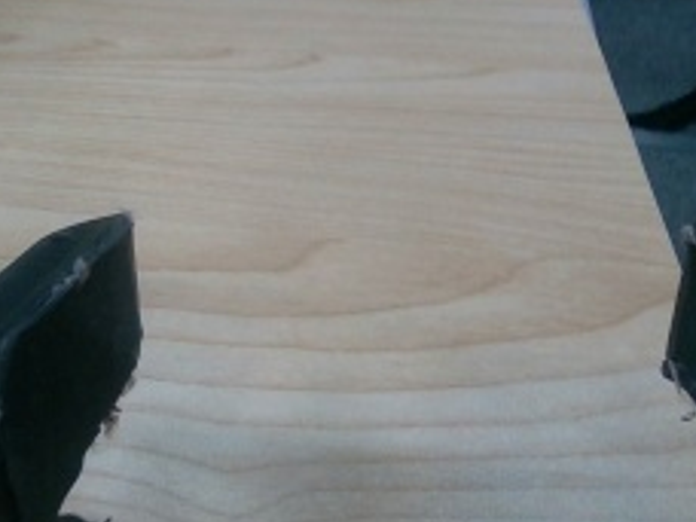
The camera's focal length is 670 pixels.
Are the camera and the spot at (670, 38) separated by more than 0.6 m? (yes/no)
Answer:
yes
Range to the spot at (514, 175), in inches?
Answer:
Somewhere near 7.8 in.
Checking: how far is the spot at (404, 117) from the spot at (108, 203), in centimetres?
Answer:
Around 9.7 cm, point to point.
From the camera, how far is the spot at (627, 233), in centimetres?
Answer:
Maybe 18.2 cm.
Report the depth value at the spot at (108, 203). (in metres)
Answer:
Around 0.184 m.
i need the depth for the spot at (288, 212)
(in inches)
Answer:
The camera is 7.2 in from the spot at (288, 212).
